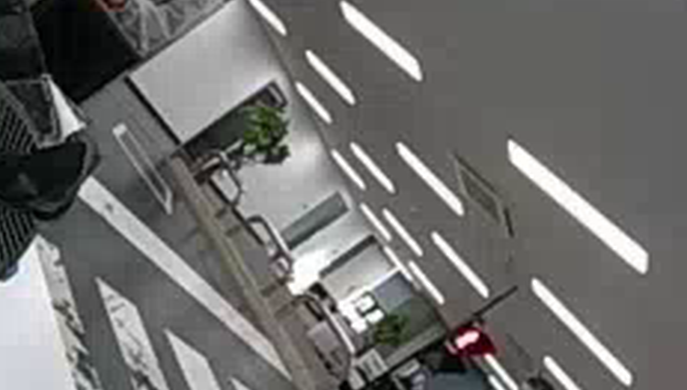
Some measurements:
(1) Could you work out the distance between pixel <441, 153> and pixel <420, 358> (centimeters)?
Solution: 225.7 centimeters.
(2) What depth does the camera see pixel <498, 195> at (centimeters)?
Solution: 599.6 centimeters.
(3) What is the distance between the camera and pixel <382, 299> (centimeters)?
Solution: 800.7 centimeters.
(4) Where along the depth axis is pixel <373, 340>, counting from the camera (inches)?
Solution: 312.7 inches.
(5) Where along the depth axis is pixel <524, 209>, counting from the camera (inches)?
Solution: 223.1 inches.
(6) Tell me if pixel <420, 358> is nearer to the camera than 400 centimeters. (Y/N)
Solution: N.
